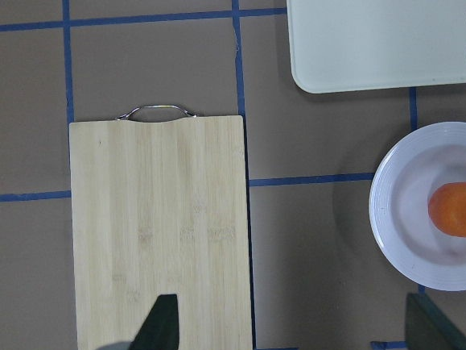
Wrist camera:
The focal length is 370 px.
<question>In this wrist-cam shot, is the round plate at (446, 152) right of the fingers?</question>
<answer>Yes.</answer>
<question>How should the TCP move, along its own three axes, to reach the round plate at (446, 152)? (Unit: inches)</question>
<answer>9.3 inches to the right / 1.6 inches up / 13.8 inches forward.</answer>
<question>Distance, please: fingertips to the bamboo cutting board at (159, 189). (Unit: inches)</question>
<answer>15.4 inches.</answer>
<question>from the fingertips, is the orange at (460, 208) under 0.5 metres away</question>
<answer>Yes.</answer>
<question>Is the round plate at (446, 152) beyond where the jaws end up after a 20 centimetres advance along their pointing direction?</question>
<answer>Yes.</answer>
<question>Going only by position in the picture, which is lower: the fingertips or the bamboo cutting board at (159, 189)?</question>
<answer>The fingertips.</answer>
